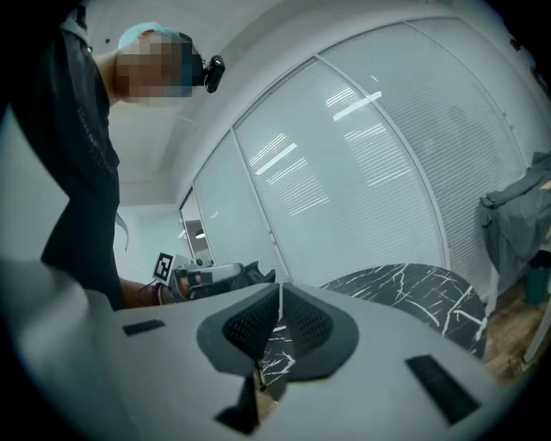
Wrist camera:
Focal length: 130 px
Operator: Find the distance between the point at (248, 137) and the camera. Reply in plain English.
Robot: From the viewpoint of this photo, the point at (248, 137) is 107.4 centimetres away.
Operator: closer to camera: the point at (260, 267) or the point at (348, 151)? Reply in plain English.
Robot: The nearer to the camera, of the point at (260, 267) and the point at (348, 151), is the point at (348, 151).
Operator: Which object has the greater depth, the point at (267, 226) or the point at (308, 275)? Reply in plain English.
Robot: Between the point at (267, 226) and the point at (308, 275), the one lying at greater depth is the point at (267, 226).
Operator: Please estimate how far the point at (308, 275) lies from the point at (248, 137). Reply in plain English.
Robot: The distance from the point at (308, 275) to the point at (248, 137) is 128.2 centimetres.
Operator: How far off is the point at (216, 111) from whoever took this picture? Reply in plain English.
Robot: The point at (216, 111) appears at a camera distance of 131.8 centimetres.
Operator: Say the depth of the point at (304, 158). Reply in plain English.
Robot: The point at (304, 158) has a depth from the camera of 82.8 centimetres.
